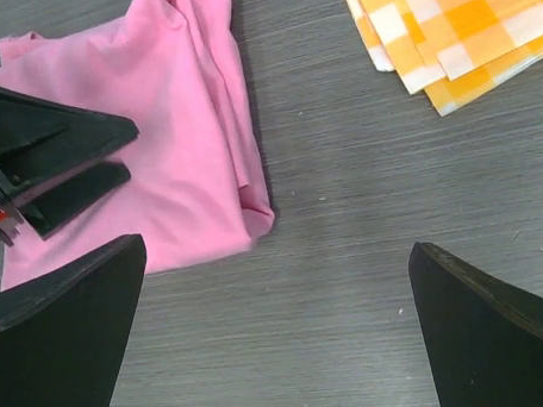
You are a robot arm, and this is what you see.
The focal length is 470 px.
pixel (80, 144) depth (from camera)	26.6 centimetres
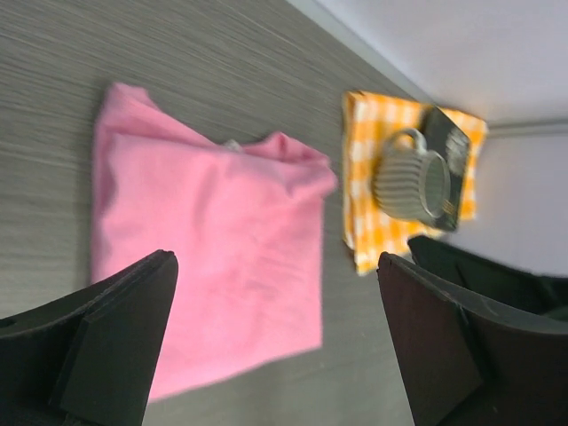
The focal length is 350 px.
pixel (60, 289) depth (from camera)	24.2 centimetres
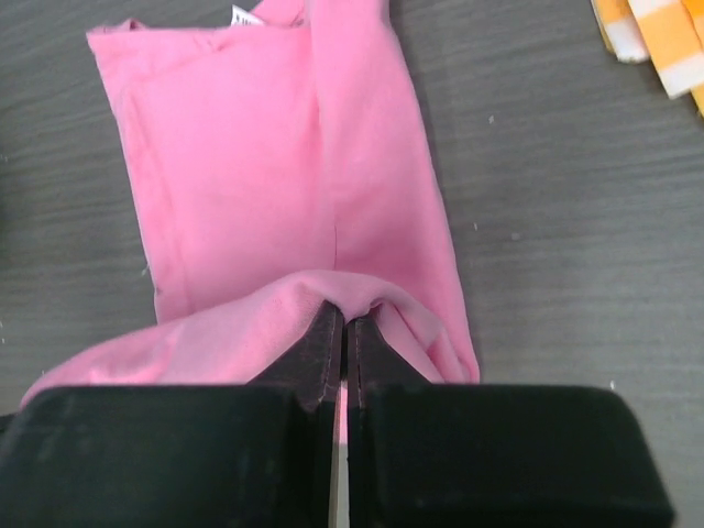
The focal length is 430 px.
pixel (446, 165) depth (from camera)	23.9 centimetres
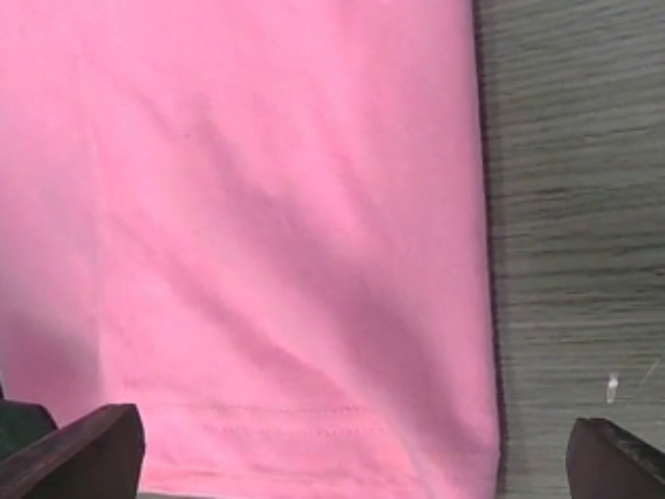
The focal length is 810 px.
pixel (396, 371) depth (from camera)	23.5 centimetres
